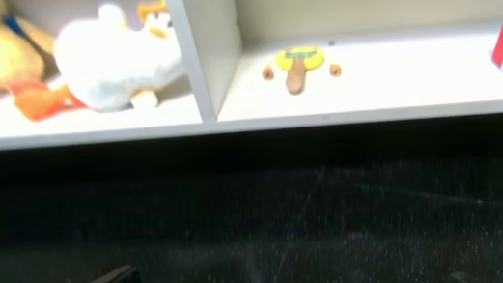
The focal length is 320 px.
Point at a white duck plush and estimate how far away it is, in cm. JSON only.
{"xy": [117, 62], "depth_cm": 24.8}
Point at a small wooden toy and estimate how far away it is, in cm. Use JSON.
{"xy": [299, 59], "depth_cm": 31.3}
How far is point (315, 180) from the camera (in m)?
0.332
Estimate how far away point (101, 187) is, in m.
0.371
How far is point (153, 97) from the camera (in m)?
0.273
